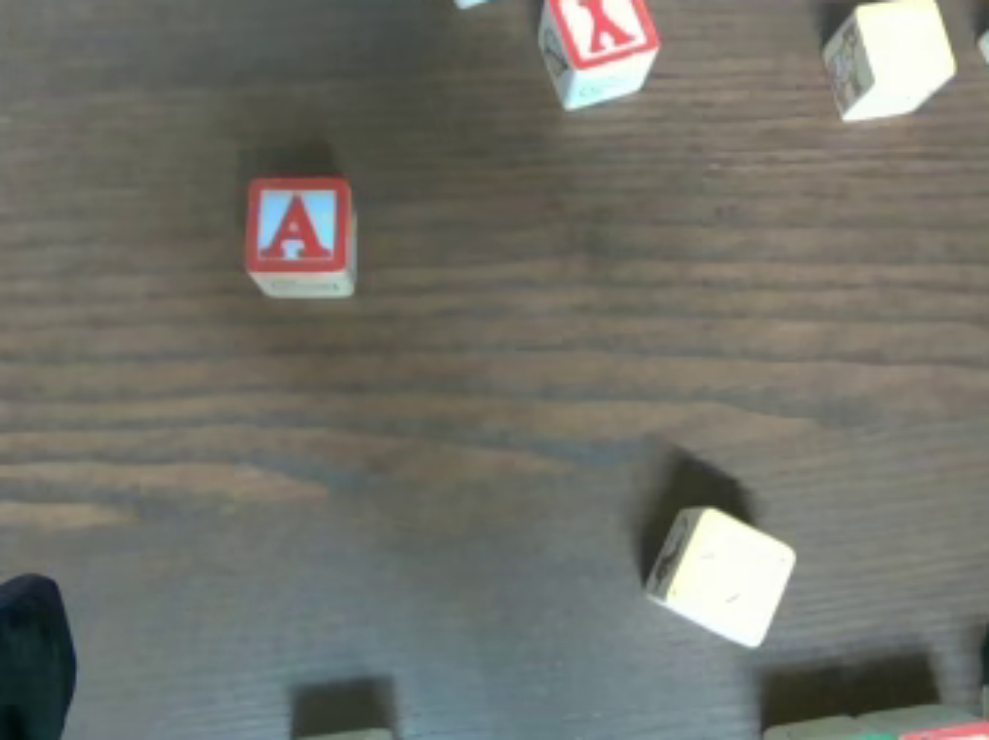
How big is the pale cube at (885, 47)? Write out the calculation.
Physical span ~ 4.0 cm
Endpoints: (872, 3), (904, 112)
Apparent span = sqrt((904 - 872)**2 + (112 - 3)**2) = 114 px
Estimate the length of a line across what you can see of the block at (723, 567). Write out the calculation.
Physical span ~ 3.1 cm
Endpoints: (698, 625), (744, 524)
Apparent span = sqrt((744 - 698)**2 + (625 - 524)**2) = 111 px
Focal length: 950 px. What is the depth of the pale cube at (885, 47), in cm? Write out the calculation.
Distance = focal length * physical span / apparent span = 950 * 4.0 / 114 = 33.3 cm
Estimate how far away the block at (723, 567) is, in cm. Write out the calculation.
Distance = focal length * physical span / apparent span = 950 * 3.1 / 111 = 26.5 cm
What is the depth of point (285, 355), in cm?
30.6
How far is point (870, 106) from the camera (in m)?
0.331
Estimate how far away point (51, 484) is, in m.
0.291
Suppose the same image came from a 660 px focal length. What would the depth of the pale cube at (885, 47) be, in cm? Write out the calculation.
Distance = focal length * physical span / apparent span = 660 * 4.0 / 114 = 23.2 cm
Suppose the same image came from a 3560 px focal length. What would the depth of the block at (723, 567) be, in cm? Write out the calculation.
Distance = focal length * physical span / apparent span = 3560 * 3.1 / 111 = 99.4 cm
